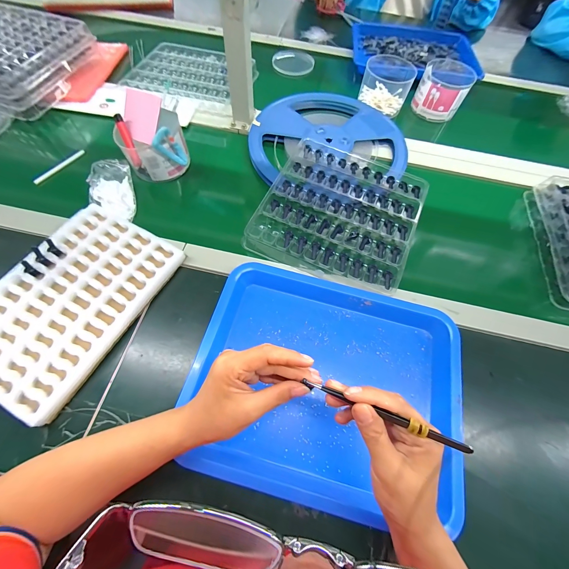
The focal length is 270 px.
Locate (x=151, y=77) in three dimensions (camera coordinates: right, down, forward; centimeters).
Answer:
(-30.7, -47.8, 62.3)

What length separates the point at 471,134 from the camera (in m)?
1.196

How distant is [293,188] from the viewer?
1.554ft

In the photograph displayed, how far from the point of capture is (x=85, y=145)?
67.3cm

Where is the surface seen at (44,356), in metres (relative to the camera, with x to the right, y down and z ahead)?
(-0.302, 0.090, 0.339)

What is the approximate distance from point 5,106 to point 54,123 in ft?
0.272

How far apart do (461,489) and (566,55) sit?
1197mm

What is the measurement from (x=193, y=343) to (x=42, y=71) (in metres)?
0.649

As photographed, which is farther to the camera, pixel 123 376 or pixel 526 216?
pixel 526 216

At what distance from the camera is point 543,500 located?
31.4cm

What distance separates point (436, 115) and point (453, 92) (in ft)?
0.168

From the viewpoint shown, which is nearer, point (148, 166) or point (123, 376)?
point (123, 376)

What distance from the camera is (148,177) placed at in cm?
50.8

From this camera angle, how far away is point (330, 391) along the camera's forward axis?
23.7 centimetres

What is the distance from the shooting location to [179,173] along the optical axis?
1.694 ft

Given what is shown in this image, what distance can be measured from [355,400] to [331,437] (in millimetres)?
144

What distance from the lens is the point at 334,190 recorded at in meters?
0.478

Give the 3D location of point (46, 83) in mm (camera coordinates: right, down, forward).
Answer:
(-489, -415, 554)

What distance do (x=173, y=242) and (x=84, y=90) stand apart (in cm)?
48.0

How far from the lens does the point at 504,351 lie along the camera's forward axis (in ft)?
1.229

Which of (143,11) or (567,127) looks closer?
(143,11)

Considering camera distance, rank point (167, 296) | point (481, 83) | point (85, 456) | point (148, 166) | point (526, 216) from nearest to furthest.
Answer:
point (85, 456)
point (167, 296)
point (148, 166)
point (526, 216)
point (481, 83)

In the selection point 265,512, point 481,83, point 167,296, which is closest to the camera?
point 265,512
